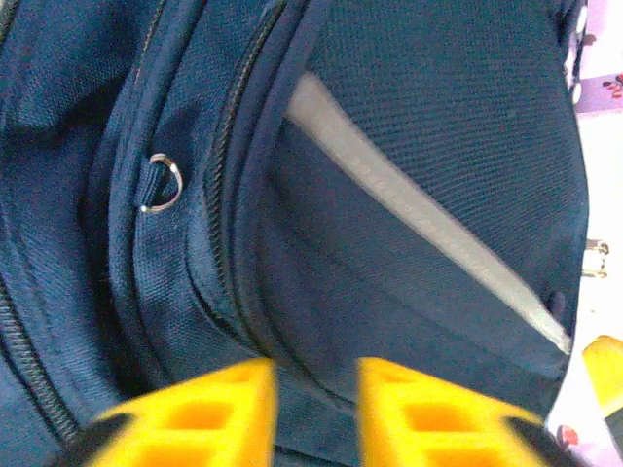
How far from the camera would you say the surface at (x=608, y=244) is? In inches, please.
16.2 inches
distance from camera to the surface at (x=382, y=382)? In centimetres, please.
7.4 centimetres
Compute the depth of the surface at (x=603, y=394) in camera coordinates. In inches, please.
7.9 inches
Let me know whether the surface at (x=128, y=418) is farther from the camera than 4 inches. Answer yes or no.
no
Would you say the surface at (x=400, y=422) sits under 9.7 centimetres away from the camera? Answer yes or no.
yes
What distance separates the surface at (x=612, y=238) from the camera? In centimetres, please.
41.3 centimetres
